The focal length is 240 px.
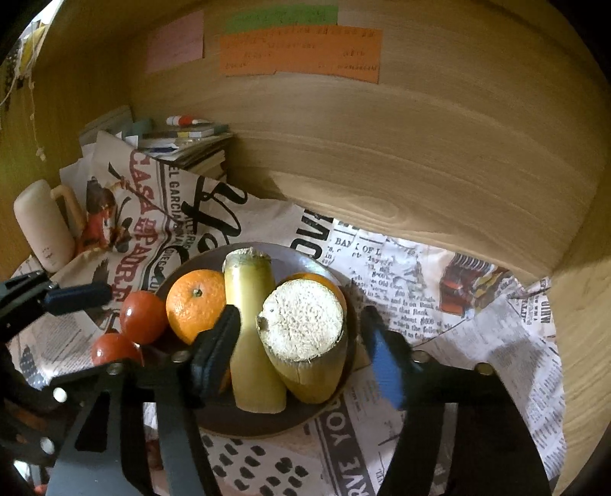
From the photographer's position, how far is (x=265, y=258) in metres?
0.163

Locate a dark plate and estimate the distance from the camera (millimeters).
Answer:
(306,263), 238 millimeters

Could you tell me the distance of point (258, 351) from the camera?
5.45 inches

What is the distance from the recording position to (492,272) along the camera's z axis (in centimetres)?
23.8

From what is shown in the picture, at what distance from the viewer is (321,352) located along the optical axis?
0.241 feet

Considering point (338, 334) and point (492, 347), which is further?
point (492, 347)

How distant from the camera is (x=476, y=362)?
0.175 meters

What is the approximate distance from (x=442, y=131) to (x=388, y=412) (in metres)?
0.268

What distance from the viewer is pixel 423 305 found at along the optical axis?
0.237 meters

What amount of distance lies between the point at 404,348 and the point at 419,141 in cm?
21.7

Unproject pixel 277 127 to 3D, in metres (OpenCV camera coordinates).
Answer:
(-0.027, -0.156, 0.265)

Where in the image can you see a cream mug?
[44, 225]

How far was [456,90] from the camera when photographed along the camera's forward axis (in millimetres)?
151

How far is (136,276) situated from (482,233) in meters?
0.429

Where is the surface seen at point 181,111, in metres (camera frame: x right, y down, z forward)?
(-0.190, -0.229, 0.297)

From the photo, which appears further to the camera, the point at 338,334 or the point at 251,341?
the point at 251,341

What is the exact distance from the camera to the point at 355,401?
0.160 m

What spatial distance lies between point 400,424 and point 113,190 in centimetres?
44.1

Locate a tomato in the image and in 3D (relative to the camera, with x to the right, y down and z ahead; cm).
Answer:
(143, 317), at (-11.9, 4.9, 14.8)

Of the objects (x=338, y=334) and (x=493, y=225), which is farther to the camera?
(x=493, y=225)
